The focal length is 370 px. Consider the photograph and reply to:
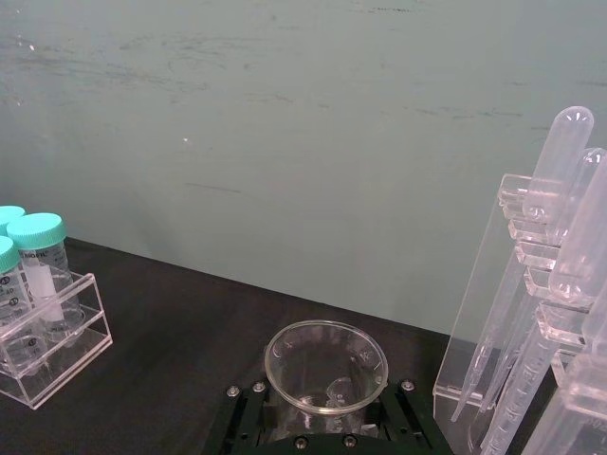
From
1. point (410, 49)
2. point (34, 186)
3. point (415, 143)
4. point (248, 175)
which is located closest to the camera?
point (410, 49)

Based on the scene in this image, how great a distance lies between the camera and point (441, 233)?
596mm

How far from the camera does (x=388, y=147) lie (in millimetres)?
558

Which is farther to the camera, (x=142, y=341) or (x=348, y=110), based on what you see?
(x=348, y=110)

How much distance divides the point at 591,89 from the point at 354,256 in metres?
0.408

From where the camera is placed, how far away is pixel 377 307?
0.723 metres

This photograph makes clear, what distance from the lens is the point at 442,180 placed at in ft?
1.817

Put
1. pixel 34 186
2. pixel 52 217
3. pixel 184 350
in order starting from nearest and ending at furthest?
pixel 52 217
pixel 184 350
pixel 34 186

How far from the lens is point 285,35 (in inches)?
20.94

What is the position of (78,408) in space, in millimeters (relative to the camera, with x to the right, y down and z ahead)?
(-166, 133, 274)

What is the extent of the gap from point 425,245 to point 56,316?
51.6cm

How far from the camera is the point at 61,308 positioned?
28.1 cm

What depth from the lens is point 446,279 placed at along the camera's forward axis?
25.03 inches

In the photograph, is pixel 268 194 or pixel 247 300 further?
pixel 268 194

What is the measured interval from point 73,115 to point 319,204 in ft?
1.724

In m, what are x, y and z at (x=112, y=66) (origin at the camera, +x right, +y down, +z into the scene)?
(-0.338, -0.288, 0.659)

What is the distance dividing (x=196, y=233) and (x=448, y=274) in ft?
1.624

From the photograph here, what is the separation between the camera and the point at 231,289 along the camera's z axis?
0.401 meters

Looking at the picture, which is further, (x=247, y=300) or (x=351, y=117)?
(x=351, y=117)

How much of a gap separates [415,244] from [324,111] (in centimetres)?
26.2

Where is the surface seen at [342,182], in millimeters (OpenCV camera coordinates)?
(67, -76, 613)

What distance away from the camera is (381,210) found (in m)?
0.613

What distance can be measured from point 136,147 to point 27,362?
0.541 m
